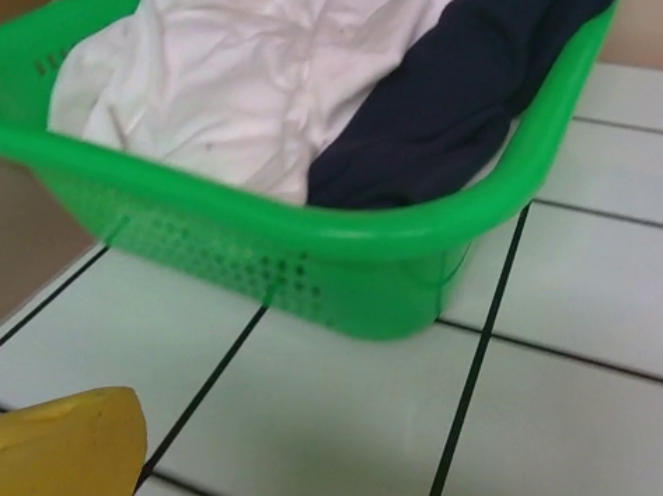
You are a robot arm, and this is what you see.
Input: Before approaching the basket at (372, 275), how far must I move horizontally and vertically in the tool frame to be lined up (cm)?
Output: left: 1.4, down: 2.7
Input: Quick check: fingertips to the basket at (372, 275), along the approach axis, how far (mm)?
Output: 86
